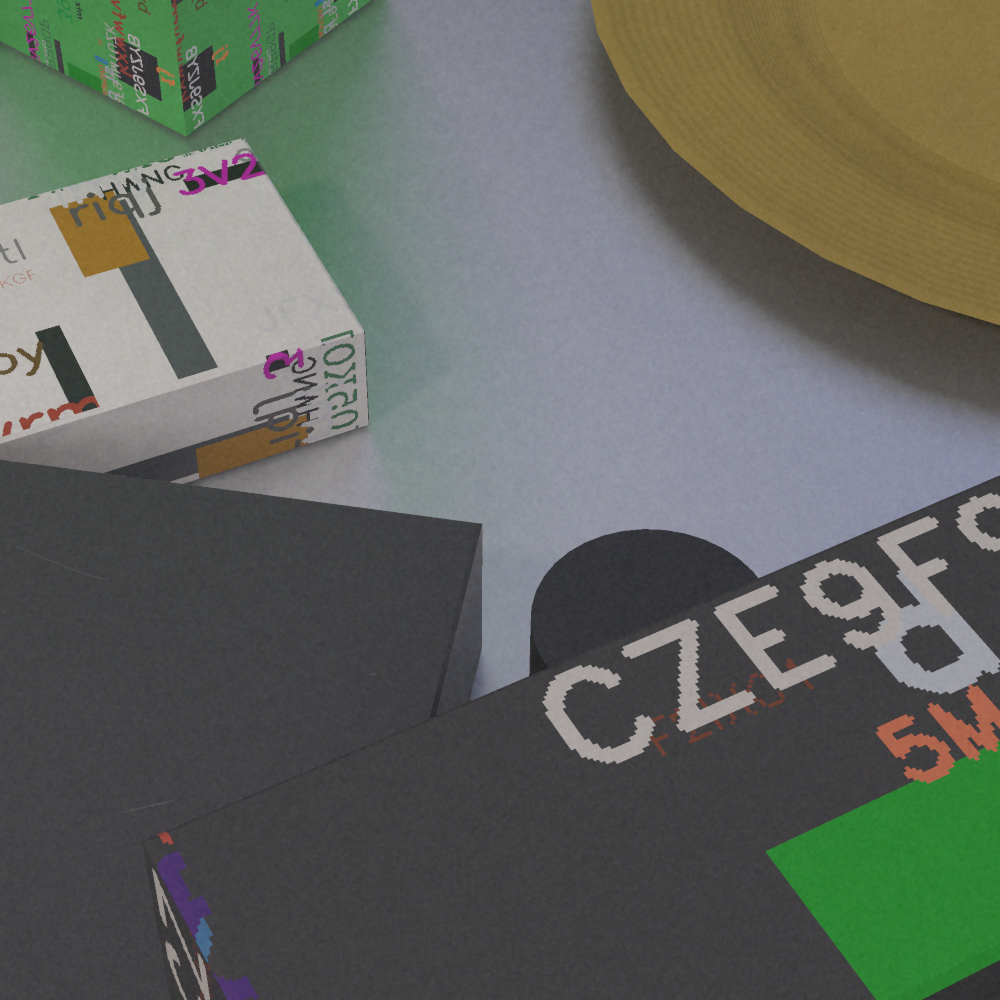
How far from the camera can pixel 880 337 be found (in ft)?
1.637

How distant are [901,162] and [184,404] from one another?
0.175 metres

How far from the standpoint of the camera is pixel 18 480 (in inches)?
16.53

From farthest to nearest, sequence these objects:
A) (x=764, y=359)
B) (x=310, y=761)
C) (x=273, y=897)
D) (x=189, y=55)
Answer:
(x=189, y=55) → (x=764, y=359) → (x=310, y=761) → (x=273, y=897)

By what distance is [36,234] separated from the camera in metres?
0.478

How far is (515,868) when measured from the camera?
0.595 ft

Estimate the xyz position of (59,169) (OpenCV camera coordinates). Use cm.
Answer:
(-9.9, -7.4, 53.5)

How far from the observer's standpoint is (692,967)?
0.176m

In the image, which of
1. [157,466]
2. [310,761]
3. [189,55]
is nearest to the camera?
[310,761]

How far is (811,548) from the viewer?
18.04 inches

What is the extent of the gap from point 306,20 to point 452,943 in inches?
16.20

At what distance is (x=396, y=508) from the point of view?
46.5 centimetres

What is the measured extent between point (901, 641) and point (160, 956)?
18.6 cm

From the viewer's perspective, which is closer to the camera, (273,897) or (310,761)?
(273,897)

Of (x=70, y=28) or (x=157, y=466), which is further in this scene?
(x=70, y=28)

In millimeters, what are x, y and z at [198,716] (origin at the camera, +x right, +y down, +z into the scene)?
(-49, 35, 384)

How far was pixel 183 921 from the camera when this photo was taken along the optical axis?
0.180 m

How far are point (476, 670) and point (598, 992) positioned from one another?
0.262 metres

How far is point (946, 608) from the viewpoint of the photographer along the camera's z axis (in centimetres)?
20.0

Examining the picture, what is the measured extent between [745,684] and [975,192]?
34.7 centimetres

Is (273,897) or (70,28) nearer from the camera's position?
(273,897)

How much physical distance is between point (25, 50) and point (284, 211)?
114 millimetres

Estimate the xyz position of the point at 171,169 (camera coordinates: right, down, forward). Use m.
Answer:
(-0.068, -0.068, 0.492)
